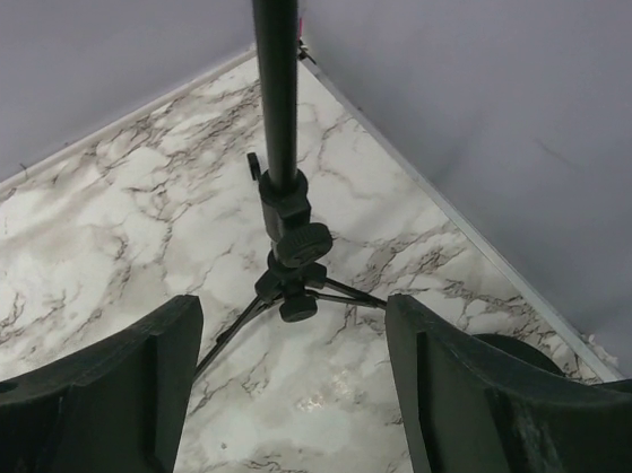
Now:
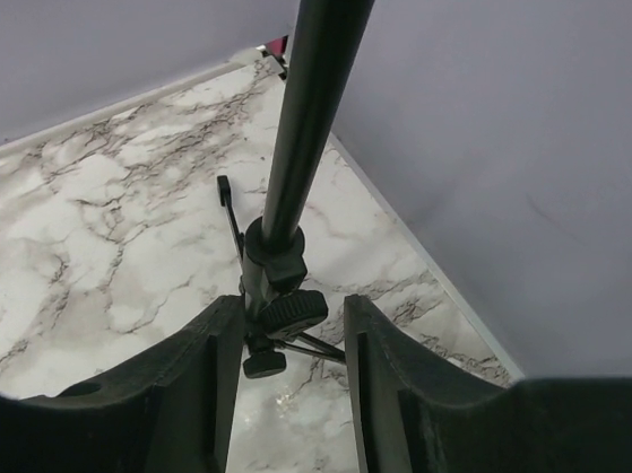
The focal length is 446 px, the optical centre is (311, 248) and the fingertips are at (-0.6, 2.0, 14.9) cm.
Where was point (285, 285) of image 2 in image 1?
[295, 221]
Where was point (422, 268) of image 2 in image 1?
[444, 219]
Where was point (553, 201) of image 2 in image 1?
[557, 137]
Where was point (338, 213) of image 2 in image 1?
[360, 176]
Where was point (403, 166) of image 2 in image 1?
[418, 126]
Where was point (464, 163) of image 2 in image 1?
[472, 114]
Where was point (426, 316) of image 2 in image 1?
[451, 263]
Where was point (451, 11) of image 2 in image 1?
out of view
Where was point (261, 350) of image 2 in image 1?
[294, 296]
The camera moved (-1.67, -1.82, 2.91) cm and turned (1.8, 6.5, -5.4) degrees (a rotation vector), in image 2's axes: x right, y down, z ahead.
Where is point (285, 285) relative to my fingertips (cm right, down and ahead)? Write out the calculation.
Same point in image 1: (295, 221)
Lens distortion: small
With the camera's turn undone = (295, 221) rotated by (-1.8, -6.5, 5.4) degrees = (246, 231)
Disparity in y = 231 - 285 = -54 px
Pixels from centre = 231 - 248 = -17 px
Depth = (focal length × move down - pixels from centre × move ahead) / disparity = (446 × (-1.82) - (-17) × 2.91) / (-54) = (-811.72 - (-49.47)) / (-54) = -762.25 / (-54) = 14.1 cm
Right of the camera = (x - centre x) × depth / focal length = (285 - 311) × 14.1 / 446 = -0.8 cm
Down from the camera = (y - centre y) × depth / focal length = (285 - 248) × 14.1 / 446 = 1.2 cm
Offset = (right, down, depth) - fingertips = (-0.8, 1.2, 14.1) - (-0.6, 2.0, 14.9) = (-0.2, -0.8, -0.8) cm
Is that point where the fingertips would close? maybe
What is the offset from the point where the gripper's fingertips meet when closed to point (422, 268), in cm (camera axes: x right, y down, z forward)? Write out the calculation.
Same point in image 1: (444, 219)
Lens distortion: small
With the camera's turn undone = (444, 219) rotated by (-1.8, -6.5, 5.4) degrees = (392, 244)
Disparity in x = 392 - 422 = -30 px
Pixels from centre = 392 - 311 = 81 px
Depth = (focal length × move right - pixels from centre × move ahead) / disparity = (446 × (-1.67) - 81 × 2.91) / (-30) = (-744.82 - 235.71) / (-30) = -980.53 / (-30) = 32.7 cm
Right of the camera = (x - centre x) × depth / focal length = (422 - 311) × 32.7 / 446 = 8.1 cm
Down from the camera = (y - centre y) × depth / focal length = (268 - 248) × 32.7 / 446 = 1.5 cm
Offset = (right, down, depth) - fingertips = (8.1, 1.5, 32.7) - (-0.6, 2.0, 14.9) = (8.7, -0.5, 17.8) cm
Is that point where the fingertips would close? no
